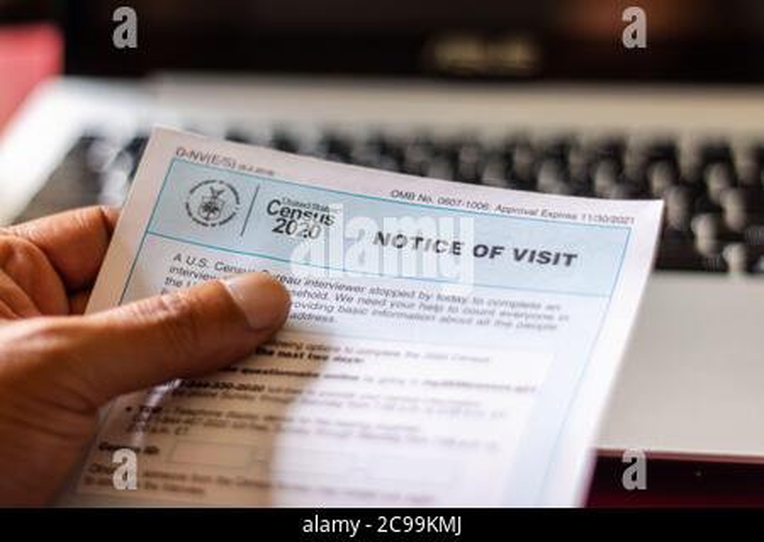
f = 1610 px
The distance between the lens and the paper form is 43 centimeters.
